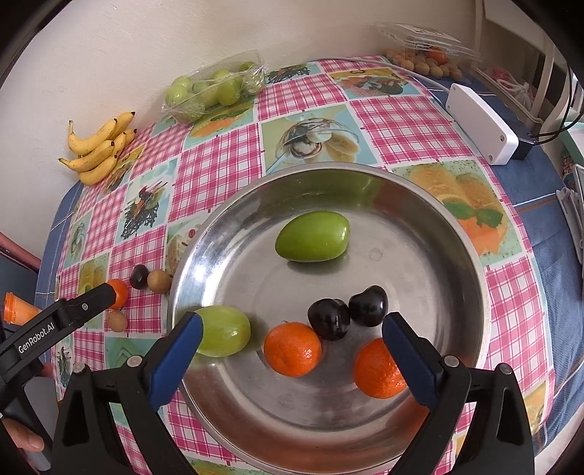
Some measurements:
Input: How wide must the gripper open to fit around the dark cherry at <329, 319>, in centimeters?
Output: Roughly 2.5 cm.
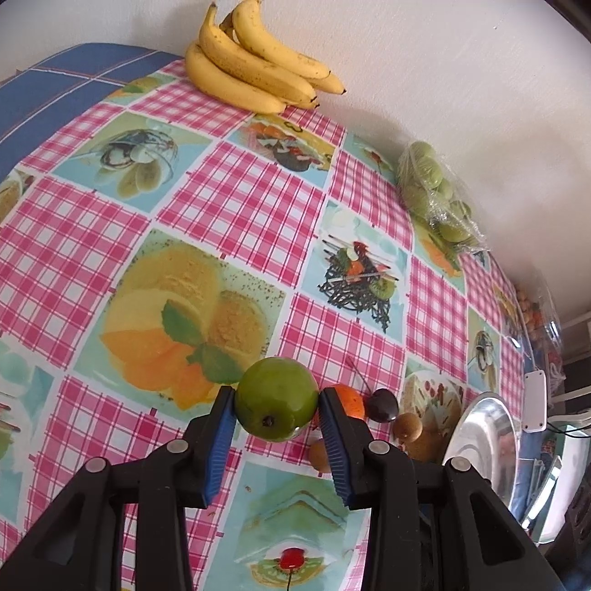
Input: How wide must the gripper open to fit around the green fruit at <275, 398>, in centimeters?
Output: Roughly 3.3 cm.
